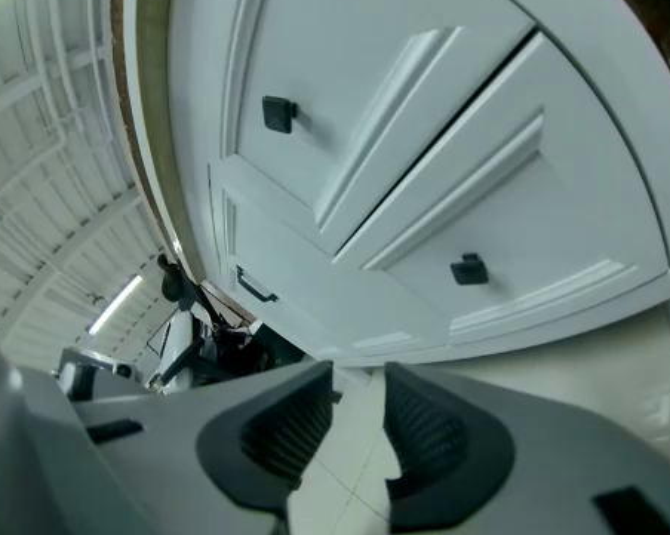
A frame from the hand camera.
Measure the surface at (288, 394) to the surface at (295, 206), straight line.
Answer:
Around 212 millimetres.
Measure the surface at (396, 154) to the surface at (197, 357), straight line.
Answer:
Around 975 millimetres.
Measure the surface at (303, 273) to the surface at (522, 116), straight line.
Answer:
Around 338 millimetres.
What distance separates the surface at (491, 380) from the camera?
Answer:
Around 408 millimetres.
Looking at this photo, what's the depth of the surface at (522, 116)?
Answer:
Around 86 millimetres.
